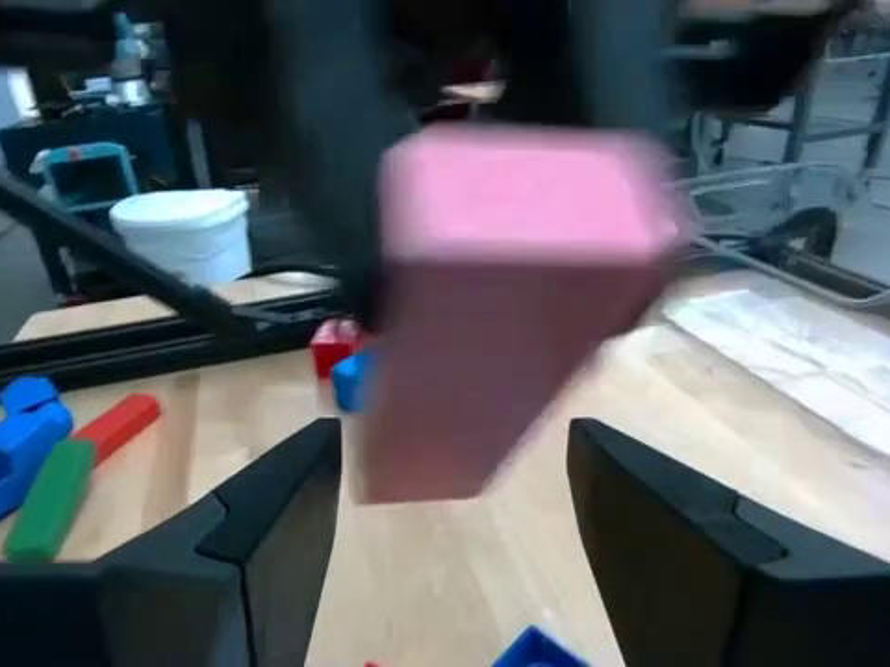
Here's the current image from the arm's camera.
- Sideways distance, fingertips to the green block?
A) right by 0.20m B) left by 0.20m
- B
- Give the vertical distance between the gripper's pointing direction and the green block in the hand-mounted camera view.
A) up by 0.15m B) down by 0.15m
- B
